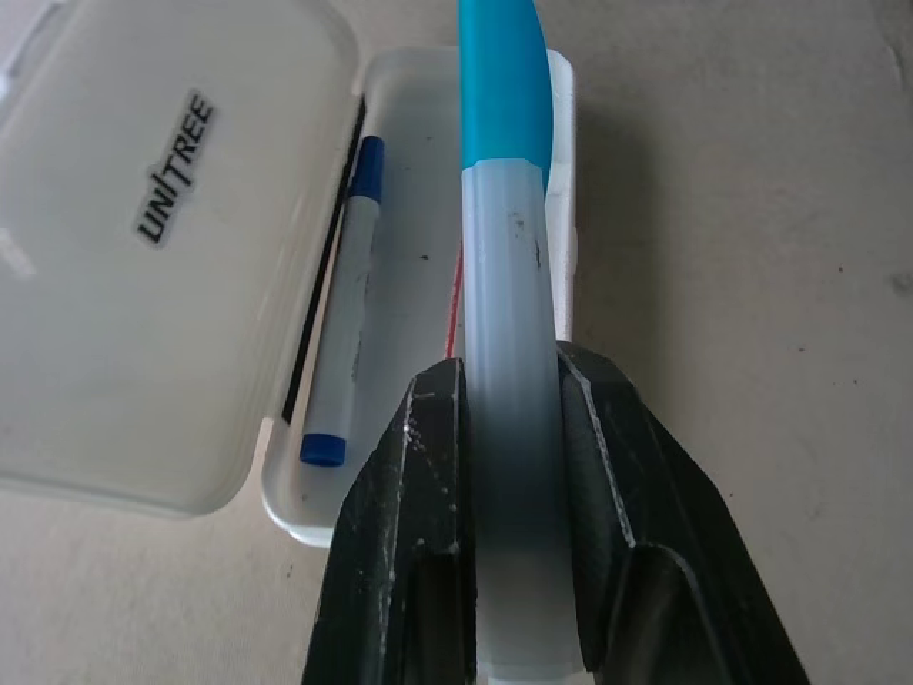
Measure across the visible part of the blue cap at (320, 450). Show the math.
Real span ≈ 1.2 cm
Endpoints: (301, 450), (344, 450)
Apparent span = 344 - 301 = 43 px
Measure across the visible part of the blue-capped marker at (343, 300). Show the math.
Real span ≈ 1.2 cm
Endpoints: (328, 298), (365, 304)
Apparent span = sqrt((365 - 328)^2 + (304 - 298)^2) = 37 px
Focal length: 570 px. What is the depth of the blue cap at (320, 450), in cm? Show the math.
Distance = focal length * real span / apparent span = 570 * 1.2 / 43 = 15.9 cm
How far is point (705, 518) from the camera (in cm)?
6.0
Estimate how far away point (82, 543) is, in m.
0.165
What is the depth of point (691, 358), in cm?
17.5
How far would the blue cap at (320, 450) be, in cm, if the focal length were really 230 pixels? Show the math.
Distance = focal length * real span / apparent span = 230 * 1.2 / 43 = 6.4 cm
